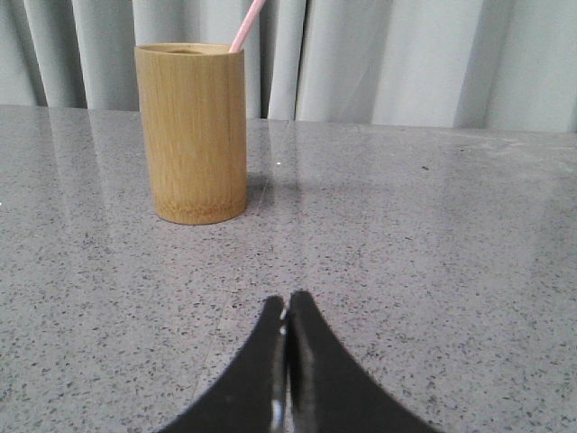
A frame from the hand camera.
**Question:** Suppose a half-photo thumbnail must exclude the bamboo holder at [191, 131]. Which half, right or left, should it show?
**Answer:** right

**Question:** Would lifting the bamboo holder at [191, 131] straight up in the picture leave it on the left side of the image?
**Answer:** yes

